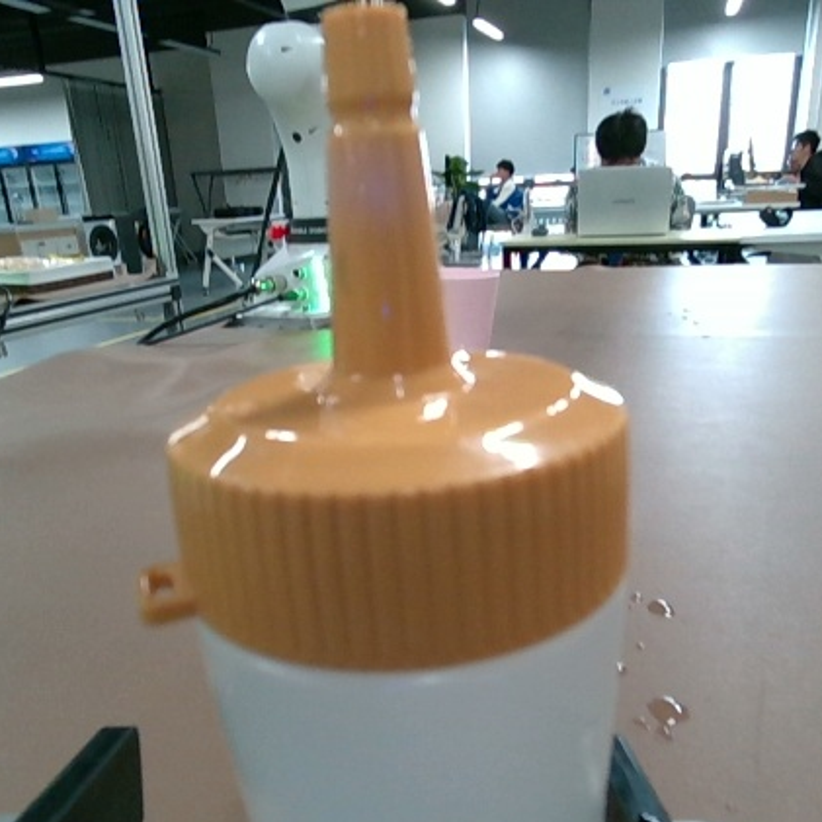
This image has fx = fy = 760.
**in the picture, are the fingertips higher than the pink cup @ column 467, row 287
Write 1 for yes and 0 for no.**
0

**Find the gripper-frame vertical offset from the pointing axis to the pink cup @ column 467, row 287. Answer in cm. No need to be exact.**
15 up

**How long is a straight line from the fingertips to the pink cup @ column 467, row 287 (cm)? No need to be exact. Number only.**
43

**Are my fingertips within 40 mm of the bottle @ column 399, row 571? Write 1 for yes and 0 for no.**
0

